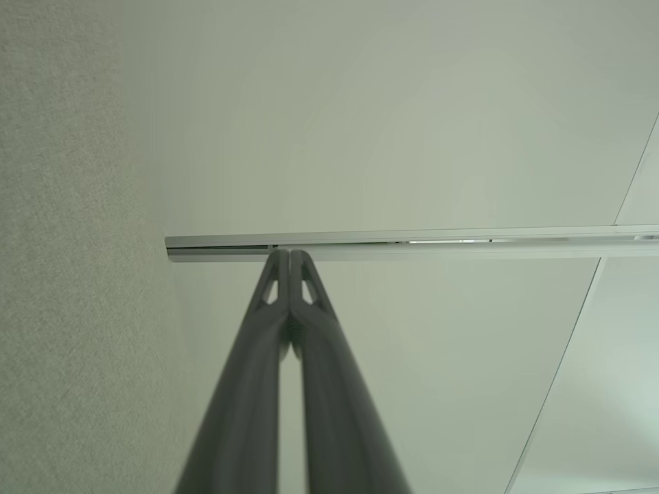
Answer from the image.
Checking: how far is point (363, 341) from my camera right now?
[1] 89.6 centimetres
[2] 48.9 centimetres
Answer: 1
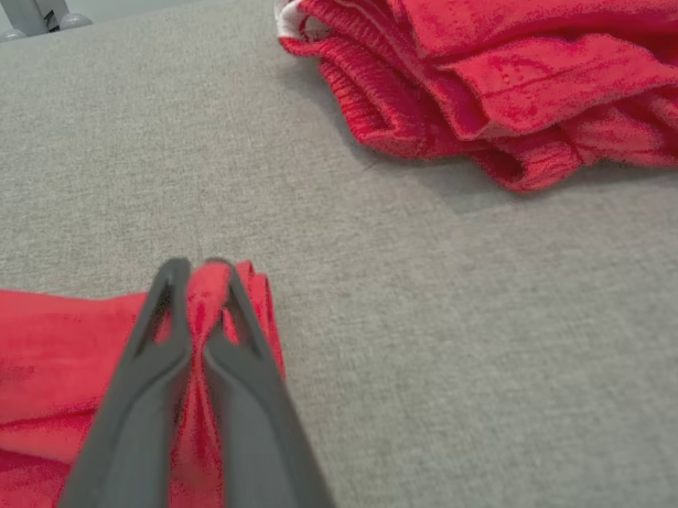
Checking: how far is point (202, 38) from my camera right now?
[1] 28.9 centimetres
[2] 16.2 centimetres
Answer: 1
